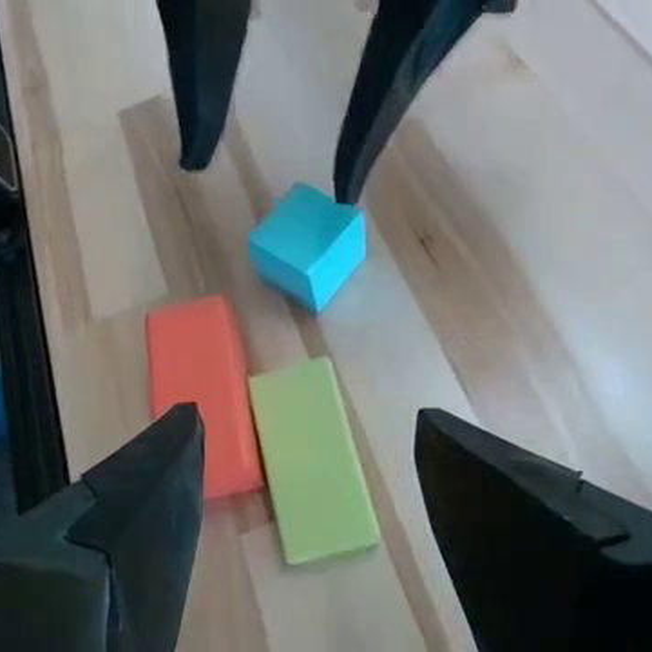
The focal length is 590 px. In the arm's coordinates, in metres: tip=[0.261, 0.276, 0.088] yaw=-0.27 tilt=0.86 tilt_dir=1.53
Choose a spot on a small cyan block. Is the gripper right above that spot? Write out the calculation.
Small cyan block: at (308, 241)
Going straight down, the gripper lands at: (358, 504)
Gap right in the picture ≈ -0.009 m
Gap up in the picture ≈ 0.085 m
Picture right, in the arm's axes = (cos(yaw), sin(yaw)) = (cos(-0.27), sin(-0.27)) = (0.964, -0.267)
Picture up, in the arm's axes = (-sin(yaw), cos(yaw)) = (0.267, 0.964)
Move = gap right × picture right + gap up × picture up = -0.009 × (0.964, -0.267) + 0.085 × (0.267, 0.964) = (0.014, 0.084) m
New position = tip + move = (0.261, 0.276) + (0.014, 0.084) = (0.275, 0.360) m
Distance to move = √(0.014² + 0.084²) = 0.085 m
Lined up (within 0.02 m)? 0.085 ≥ 0.02, so no
